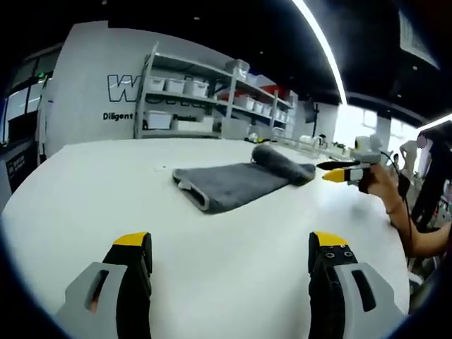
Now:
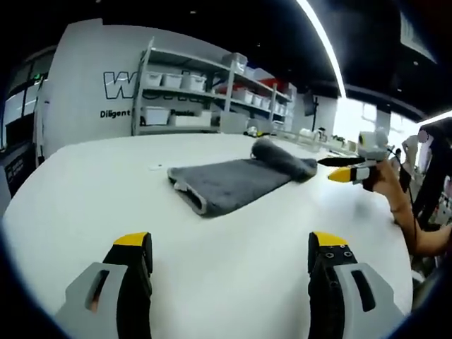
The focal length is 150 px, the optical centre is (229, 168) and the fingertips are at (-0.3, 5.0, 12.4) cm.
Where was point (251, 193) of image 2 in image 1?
[250, 194]
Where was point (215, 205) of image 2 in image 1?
[217, 202]
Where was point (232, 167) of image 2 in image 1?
[233, 170]
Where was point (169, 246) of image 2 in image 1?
[170, 242]
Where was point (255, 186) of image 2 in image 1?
[254, 188]
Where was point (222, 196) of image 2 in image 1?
[223, 194]
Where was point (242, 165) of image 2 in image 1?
[243, 169]
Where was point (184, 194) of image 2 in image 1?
[188, 192]
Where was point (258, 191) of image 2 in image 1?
[257, 192]
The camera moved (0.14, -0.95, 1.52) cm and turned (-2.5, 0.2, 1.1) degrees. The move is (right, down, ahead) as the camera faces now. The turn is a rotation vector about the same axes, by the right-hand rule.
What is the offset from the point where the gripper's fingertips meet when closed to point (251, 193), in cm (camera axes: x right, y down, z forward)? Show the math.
In image 1: (250, 194)
Lens distortion: small
Corrected for the turn = (250, 194) rotated by (2.5, -0.2, -1.1) degrees = (250, 187)
Shift in y = 187 - 193 = -6 px, too small to triangulate
Estimated depth ~ 25.8 cm
Right of the camera ~ 3.9 cm
Down from the camera ~ 4.4 cm
From the fingertips = (right, down, depth) - fingertips = (3.9, 4.4, 25.8) - (-0.3, 5.0, 12.4) = (4.2, -0.6, 13.4) cm
Would the fingertips close on that exact spot? no
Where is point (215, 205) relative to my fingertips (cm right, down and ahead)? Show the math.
In image 1: (217, 202)
Lens distortion: too large to triangulate
Estimated depth ~ 20.2 cm
Right of the camera = (x - centre x) * depth / focal length = (215 - 229) * 20.2 / 150 = -1.9 cm
Down from the camera = (y - centre y) * depth / focal length = (205 - 168) * 20.2 / 150 = 5.0 cm
From the fingertips = (right, down, depth) - fingertips = (-1.9, 5.0, 20.2) - (-0.3, 5.0, 12.4) = (-1.6, 0.0, 7.8) cm
Would the fingertips close on that exact spot? no
